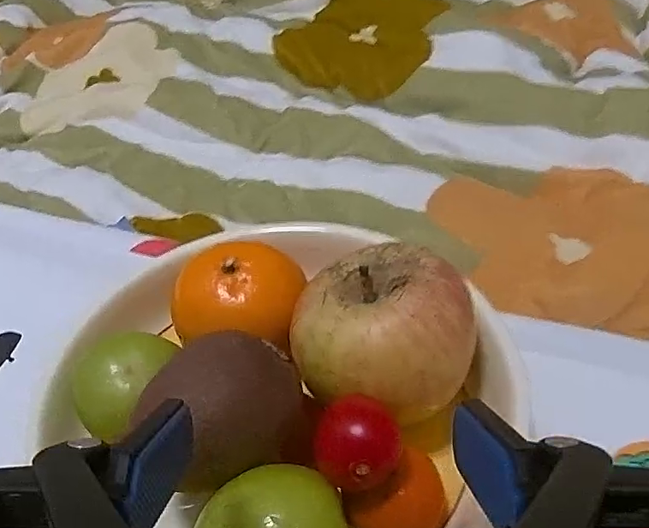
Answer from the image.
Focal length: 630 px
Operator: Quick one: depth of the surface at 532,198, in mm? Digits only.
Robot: 625
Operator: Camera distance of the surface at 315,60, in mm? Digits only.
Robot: 862
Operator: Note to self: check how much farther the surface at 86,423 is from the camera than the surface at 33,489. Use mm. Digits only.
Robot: 157
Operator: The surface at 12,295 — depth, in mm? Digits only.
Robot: 344
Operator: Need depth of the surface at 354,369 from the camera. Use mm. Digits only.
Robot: 219
